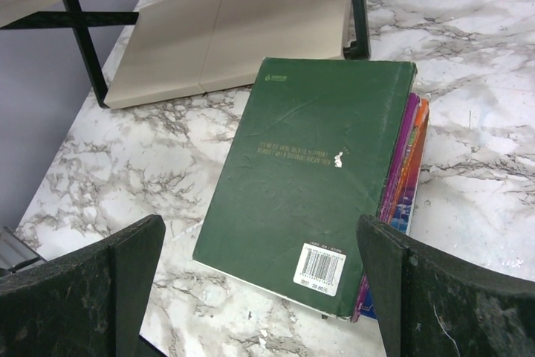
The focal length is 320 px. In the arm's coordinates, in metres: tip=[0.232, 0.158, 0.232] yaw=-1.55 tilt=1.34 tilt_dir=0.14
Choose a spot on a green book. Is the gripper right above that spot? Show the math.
Green book: at (302, 180)
Spot straight below the gripper: (333, 262)
Gap right in the picture ~ -0.020 m
Gap up in the picture ~ 0.069 m
Picture right, in the arm's axes = (cos(yaw), sin(yaw)) = (cos(-1.55), sin(-1.55)) = (0.021, -1.000)
Picture up, in the arm's axes = (-sin(yaw), cos(yaw)) = (1.000, 0.021)
Move = gap right * picture right + gap up * picture up = -0.020 * (0.021, -1.000) + 0.069 * (1.000, 0.021) = (0.069, 0.021) m
Target = tip + move = (0.232, 0.158) + (0.069, 0.021) = (0.301, 0.179) m
Length of the move = sqrt(0.069**2 + 0.021**2) = 0.072 m
Lined up (within 0.02 m)? 0.072 >= 0.02, so no
